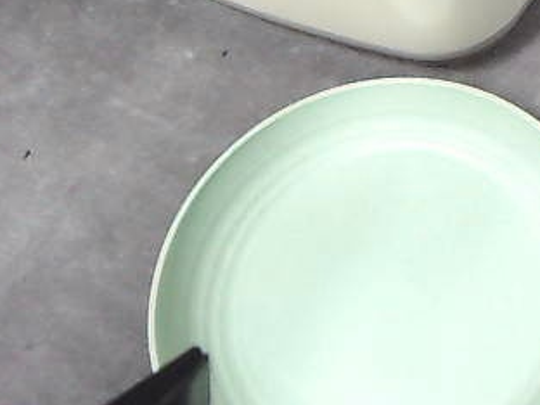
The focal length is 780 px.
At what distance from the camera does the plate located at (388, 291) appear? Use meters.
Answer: 0.347 meters or so.
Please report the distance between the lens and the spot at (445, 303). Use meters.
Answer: Estimated at 0.335 meters.
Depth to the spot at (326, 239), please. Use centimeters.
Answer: About 36.7 centimeters.
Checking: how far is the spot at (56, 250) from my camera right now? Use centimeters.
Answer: 42.2 centimeters, roughly.
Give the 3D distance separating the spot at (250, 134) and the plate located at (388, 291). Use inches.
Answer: The distance is about 4.0 inches.
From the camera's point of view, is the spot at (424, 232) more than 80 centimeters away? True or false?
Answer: False.
